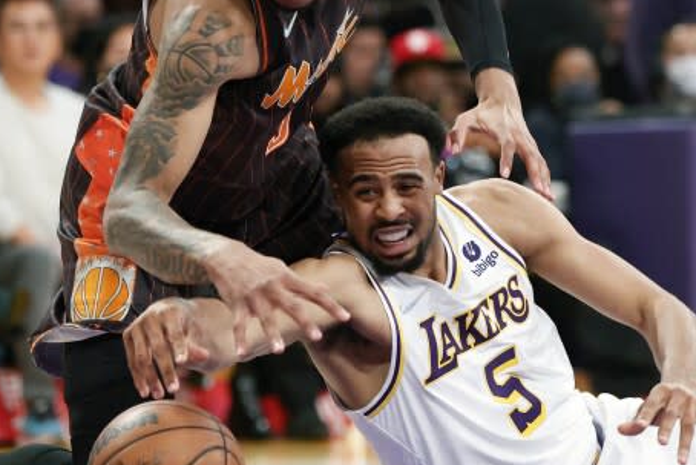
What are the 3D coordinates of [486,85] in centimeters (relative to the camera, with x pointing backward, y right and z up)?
(-799, 30, 32)

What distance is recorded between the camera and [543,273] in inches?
307

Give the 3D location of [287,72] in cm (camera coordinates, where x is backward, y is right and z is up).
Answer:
(-709, -12, 31)

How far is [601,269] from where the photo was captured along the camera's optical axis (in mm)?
7696

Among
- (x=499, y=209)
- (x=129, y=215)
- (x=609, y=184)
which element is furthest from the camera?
(x=609, y=184)

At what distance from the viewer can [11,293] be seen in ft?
45.5

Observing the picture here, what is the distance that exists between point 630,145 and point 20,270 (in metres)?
2.60

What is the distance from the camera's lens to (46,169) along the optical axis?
566 inches

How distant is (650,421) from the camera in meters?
6.61

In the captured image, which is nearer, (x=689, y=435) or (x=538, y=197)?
(x=689, y=435)

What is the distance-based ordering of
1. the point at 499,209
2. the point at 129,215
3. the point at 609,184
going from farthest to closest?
the point at 609,184 > the point at 499,209 > the point at 129,215

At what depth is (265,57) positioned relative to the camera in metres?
6.90

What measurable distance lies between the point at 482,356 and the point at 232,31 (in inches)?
39.7

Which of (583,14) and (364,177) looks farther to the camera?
(583,14)

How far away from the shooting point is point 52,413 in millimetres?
13666

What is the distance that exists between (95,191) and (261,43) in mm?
926

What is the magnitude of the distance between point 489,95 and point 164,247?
6.08ft

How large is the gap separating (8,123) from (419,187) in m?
7.06

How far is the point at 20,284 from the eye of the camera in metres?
13.9

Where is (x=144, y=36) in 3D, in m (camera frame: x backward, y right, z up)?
(-7.30, -0.40, 0.39)

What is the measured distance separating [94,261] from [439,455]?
0.87m

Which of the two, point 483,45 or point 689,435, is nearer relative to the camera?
point 689,435

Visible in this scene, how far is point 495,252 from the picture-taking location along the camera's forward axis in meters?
7.61
